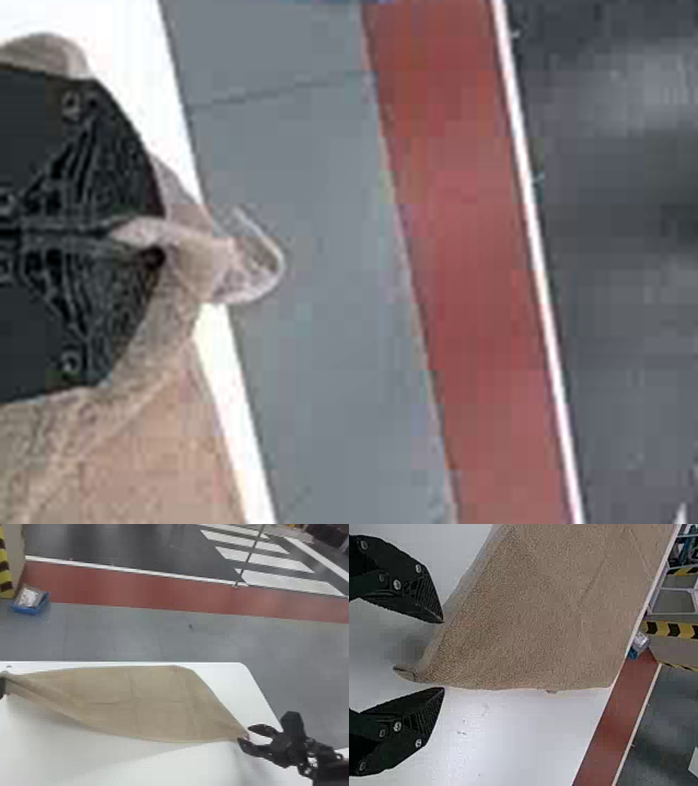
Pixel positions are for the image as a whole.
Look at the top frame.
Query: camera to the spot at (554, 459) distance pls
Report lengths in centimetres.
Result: about 319.8cm
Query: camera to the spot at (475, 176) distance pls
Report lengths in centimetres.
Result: about 274.5cm
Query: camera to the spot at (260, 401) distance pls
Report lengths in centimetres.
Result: about 183.6cm
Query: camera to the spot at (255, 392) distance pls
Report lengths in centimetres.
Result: about 182.0cm
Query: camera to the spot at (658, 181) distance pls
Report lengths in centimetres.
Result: about 470.9cm
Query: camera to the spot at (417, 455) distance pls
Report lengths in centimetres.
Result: about 236.6cm
